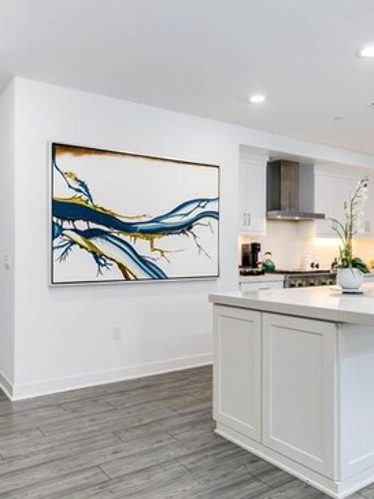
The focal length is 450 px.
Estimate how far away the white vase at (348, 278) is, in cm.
298.7
